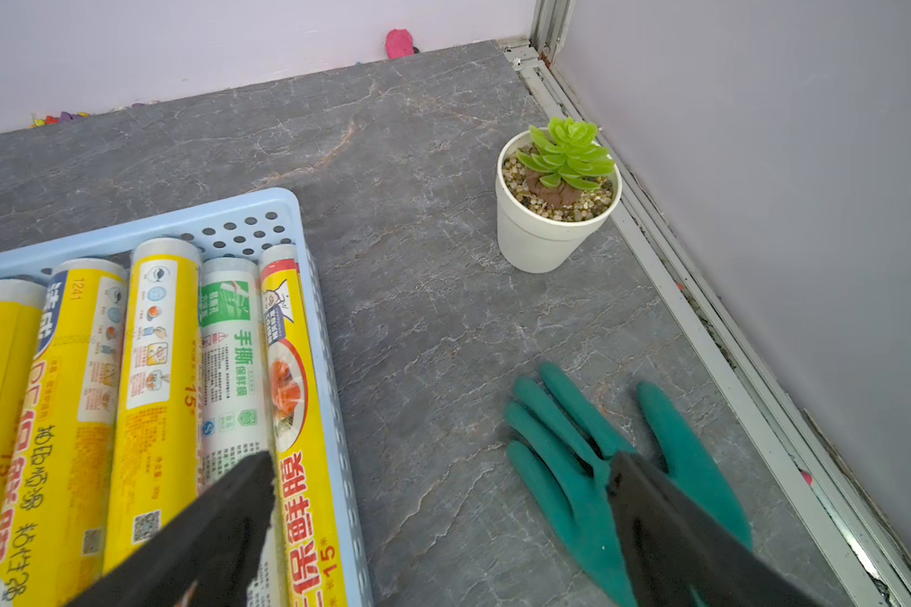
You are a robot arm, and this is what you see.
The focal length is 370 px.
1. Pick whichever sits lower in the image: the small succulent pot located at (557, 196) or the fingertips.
The fingertips
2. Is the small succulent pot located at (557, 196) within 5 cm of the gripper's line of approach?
No
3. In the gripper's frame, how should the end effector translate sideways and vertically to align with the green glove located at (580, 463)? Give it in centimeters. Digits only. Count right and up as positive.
9.8, -13.6
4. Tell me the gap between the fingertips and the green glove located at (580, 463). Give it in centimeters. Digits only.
20.1
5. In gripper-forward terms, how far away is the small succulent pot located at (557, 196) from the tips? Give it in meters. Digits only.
0.207
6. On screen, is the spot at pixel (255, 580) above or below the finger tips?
Below
